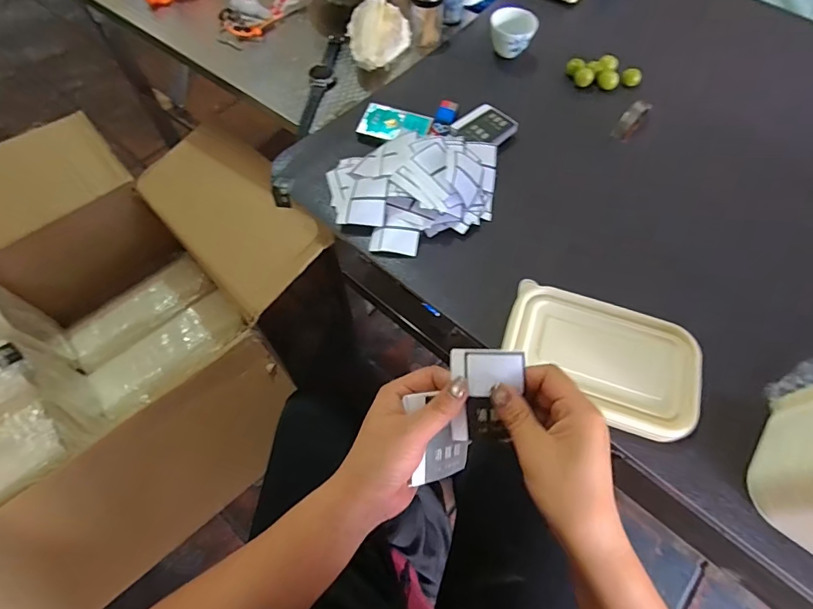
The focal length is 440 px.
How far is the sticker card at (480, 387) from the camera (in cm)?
32.1
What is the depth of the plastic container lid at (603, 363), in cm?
44.2
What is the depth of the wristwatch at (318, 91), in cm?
61.5
